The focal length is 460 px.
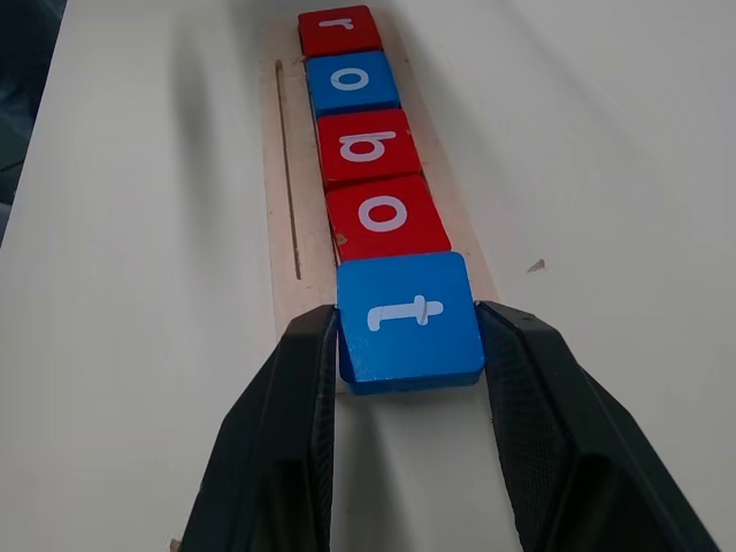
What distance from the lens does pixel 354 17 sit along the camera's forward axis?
187mm

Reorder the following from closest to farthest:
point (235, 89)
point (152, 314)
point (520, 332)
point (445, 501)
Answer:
point (520, 332) < point (445, 501) < point (152, 314) < point (235, 89)

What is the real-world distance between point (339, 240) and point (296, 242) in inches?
0.70

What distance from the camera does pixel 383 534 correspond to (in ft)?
0.34

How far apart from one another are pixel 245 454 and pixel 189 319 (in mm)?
83

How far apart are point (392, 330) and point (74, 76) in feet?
0.62

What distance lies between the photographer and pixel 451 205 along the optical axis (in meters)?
0.15

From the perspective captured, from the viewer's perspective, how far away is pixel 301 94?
17.4cm

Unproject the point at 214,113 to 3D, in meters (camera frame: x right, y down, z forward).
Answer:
(-0.059, -0.064, 0.179)

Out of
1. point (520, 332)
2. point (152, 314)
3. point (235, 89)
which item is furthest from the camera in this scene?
point (235, 89)

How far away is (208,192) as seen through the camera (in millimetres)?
158

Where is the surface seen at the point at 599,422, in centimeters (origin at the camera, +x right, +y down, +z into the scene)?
(3.3, 2.0, 6.2)

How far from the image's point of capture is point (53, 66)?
197mm

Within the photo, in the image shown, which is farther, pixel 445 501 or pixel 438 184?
pixel 438 184

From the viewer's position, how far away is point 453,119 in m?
0.18

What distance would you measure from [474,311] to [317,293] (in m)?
0.05

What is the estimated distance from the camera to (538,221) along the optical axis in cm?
15.2

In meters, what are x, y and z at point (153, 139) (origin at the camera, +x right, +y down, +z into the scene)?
(-0.080, -0.052, 0.172)

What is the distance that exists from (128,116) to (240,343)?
0.11m

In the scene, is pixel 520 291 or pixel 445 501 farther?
pixel 520 291

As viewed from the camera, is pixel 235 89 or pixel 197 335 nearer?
pixel 197 335

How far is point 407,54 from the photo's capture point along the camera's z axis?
197 mm

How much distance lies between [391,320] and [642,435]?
2.00 inches
